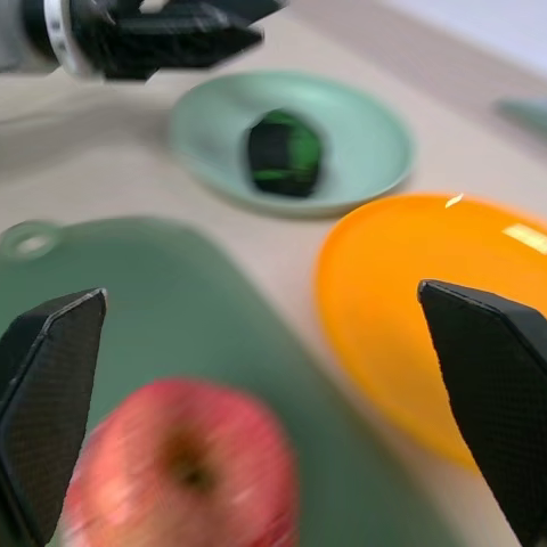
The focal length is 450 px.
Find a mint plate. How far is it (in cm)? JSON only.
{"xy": [364, 137], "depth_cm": 39.1}
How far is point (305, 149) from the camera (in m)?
0.317
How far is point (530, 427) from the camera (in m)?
0.066
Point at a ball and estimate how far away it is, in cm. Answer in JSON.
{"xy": [283, 150], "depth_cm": 31.5}
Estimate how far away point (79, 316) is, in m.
0.083
